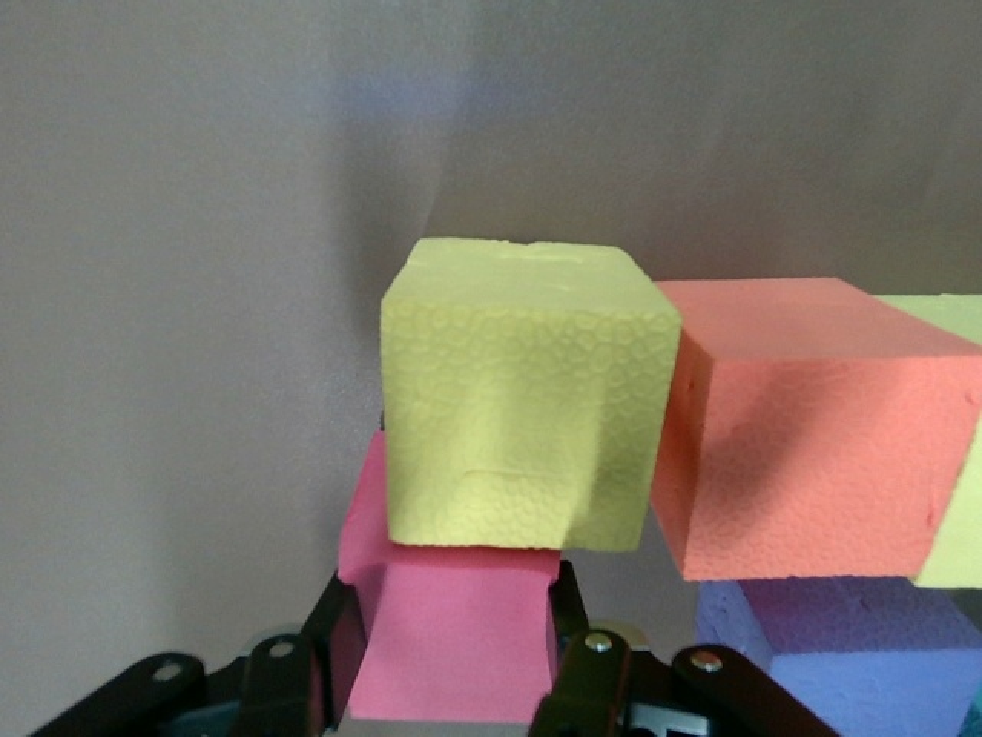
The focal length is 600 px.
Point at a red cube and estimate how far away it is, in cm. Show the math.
Location: (453, 624)
Edges: (337, 574), (552, 581)
Span in pixels = √((552 - 337)² + (581 - 574)²) = 215 px
True span ≈ 5.1 cm
Depth = focal length × true span / span in pixels = 600 × 5.1 / 215 = 14.2 cm
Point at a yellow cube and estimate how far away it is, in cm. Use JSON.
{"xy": [522, 399], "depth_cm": 12.1}
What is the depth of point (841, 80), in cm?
15.5
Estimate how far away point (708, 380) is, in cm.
12.4
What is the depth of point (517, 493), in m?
0.130
